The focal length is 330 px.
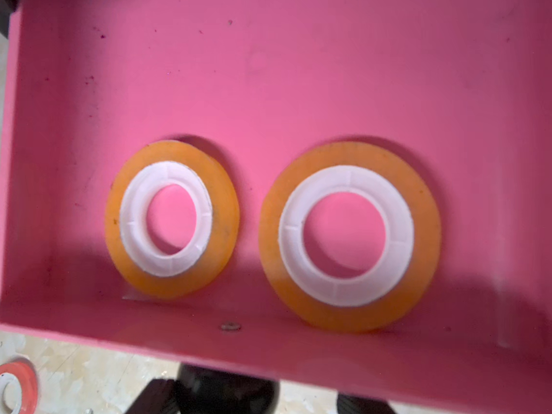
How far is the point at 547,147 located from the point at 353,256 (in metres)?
0.055

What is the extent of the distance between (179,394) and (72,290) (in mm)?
73

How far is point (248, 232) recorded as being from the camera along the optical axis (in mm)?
117

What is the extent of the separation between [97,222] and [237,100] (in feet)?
0.244

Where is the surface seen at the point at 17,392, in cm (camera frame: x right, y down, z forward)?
(-22.5, 15.1, 26.3)

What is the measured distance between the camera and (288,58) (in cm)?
11.6

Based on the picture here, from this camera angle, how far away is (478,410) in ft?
0.217

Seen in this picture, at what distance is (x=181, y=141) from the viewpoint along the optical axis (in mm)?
118

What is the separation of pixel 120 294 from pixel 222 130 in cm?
7.4

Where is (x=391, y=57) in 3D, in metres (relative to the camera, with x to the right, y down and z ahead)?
(0.036, -0.044, 0.107)

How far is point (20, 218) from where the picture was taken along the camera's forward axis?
114mm

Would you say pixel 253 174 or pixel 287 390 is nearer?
pixel 253 174

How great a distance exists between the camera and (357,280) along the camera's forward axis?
0.103 m

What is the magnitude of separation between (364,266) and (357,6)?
7.9cm

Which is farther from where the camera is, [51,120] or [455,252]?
[51,120]

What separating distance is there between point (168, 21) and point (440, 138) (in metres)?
0.106

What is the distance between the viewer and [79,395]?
0.250 metres

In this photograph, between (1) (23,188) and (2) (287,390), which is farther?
(2) (287,390)

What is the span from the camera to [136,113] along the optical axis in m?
0.128

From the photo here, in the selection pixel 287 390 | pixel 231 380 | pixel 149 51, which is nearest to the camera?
pixel 231 380

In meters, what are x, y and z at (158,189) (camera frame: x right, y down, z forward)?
(-0.046, -0.006, 0.123)

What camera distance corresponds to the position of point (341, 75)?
0.365 ft

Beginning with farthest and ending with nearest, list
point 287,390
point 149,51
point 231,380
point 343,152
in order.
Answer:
point 287,390 → point 149,51 → point 343,152 → point 231,380
